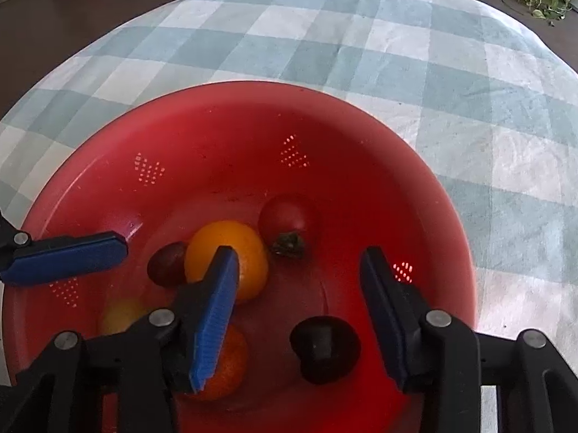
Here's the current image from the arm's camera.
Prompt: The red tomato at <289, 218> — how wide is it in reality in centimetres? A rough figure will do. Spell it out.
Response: Three centimetres.

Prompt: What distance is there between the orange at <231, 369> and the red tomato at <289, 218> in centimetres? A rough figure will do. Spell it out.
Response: Seven centimetres.

